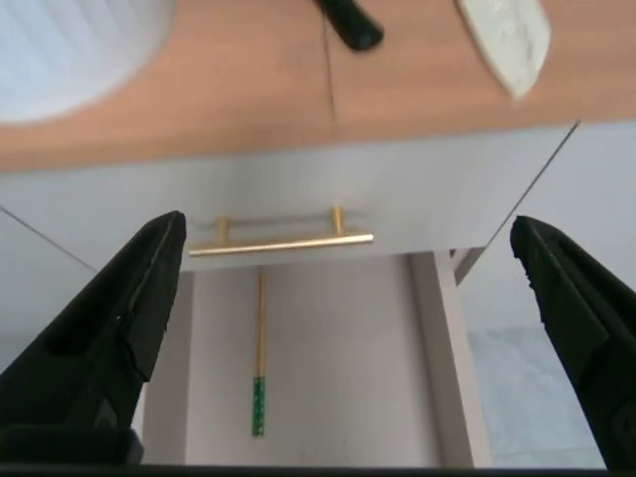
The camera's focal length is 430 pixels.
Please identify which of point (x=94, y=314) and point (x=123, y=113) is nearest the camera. point (x=94, y=314)
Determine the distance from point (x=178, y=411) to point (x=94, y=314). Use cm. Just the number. 50.5
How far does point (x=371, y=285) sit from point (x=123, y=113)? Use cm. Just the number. 43.9
